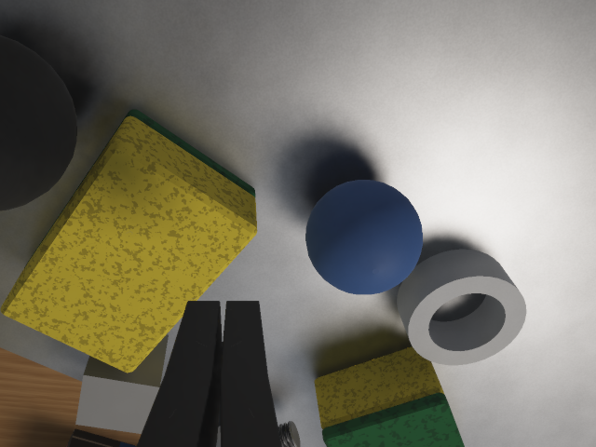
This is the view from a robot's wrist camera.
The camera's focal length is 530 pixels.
Straight-line distance, the sponge at (x=134, y=246) to point (x=290, y=221)?
2.6 inches
What's the depth to point (x=572, y=158)?
8.3 inches
Camera distance of the block at (x=120, y=393)?
8.4 inches
Given point (x=512, y=382) and the sponge at (x=134, y=246), return the one closer to the camera.
the sponge at (x=134, y=246)
Pick the nearer of point (x=194, y=169) and point (x=290, y=221).
point (x=194, y=169)
The ball at (x=364, y=237): more than 15 inches from the lens or not? (yes/no)
no
